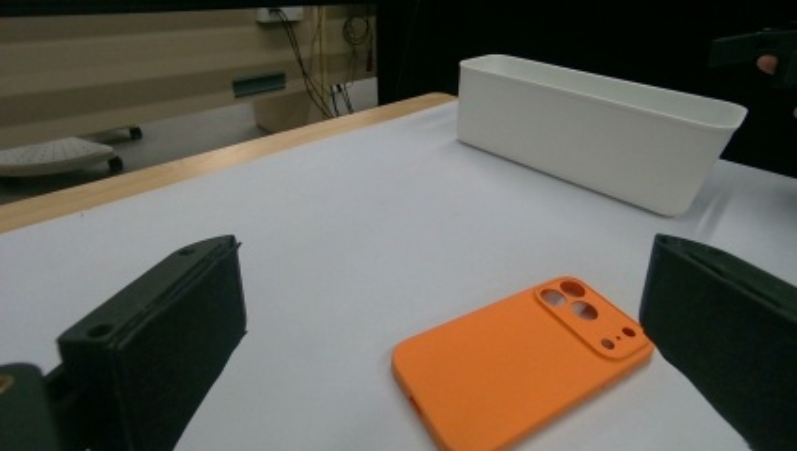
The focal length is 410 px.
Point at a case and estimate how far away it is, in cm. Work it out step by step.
Location: (521, 361)
Opposite edges: (489, 305), (557, 415)
Size in pixels = sqrt((557 - 489)**2 + (415 - 305)**2) = 129 px
True size ~ 7.5 cm
Depth = focal length * true size / size in pixels = 410 * 7.5 / 129 = 23.8 cm
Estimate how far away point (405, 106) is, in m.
0.68
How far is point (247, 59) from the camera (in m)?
1.43
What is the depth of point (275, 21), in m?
1.44
